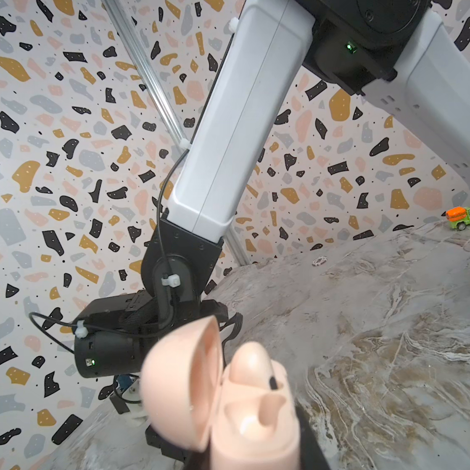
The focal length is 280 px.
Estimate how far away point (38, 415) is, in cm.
58.0
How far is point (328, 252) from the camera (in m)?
0.740
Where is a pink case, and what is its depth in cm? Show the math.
Location: (207, 405)
Opposite edges: (192, 450), (286, 373)
Apparent span = √((286 − 192)² + (450 − 373)²) = 122 px
True span ≈ 3.2 cm
Depth = focal length × true span ÷ apparent span = 280 × 3.2 ÷ 122 = 7.3 cm
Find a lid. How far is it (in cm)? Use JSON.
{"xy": [181, 370], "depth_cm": 6.7}
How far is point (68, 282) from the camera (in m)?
0.654
